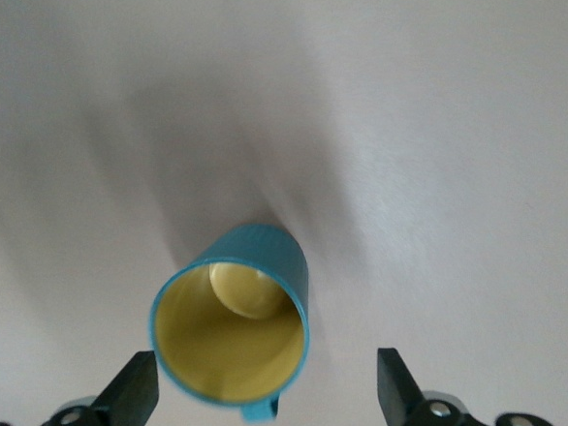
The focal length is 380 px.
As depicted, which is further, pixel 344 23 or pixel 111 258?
pixel 111 258

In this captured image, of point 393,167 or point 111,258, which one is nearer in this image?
point 393,167

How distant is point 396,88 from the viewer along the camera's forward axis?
0.245 meters

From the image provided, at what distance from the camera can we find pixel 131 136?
0.267 m

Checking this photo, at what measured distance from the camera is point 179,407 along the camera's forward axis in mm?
302

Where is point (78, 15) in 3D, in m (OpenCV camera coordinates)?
(-0.139, -0.133, 0.256)

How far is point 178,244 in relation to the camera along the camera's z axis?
27.8 cm

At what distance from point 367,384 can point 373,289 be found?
0.078 m

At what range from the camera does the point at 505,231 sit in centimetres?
25.4

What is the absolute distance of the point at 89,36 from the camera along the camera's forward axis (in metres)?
0.258

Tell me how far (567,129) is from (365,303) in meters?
0.177

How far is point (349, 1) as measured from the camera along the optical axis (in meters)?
0.239

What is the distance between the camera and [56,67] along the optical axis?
0.263 m

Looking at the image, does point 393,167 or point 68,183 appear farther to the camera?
point 68,183

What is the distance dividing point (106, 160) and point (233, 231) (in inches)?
4.28

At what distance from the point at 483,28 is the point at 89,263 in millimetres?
320

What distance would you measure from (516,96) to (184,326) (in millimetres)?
253

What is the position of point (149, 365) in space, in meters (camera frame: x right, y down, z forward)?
(-0.051, 0.058, 0.142)

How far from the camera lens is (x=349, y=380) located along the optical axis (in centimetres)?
28.4

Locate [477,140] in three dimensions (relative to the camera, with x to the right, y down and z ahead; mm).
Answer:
(128, -48, 246)

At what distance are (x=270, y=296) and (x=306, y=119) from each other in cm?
12.7
